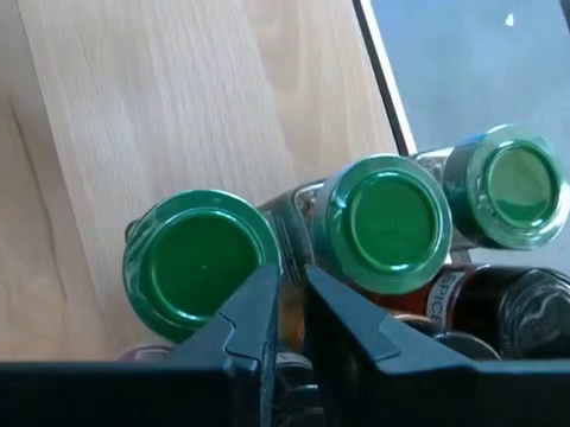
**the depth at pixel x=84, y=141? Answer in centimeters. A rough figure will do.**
20 centimeters

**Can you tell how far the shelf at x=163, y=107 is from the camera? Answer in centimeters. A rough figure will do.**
21 centimeters

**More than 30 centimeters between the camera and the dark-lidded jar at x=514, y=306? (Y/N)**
N

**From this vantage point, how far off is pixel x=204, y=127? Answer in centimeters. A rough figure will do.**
22 centimeters

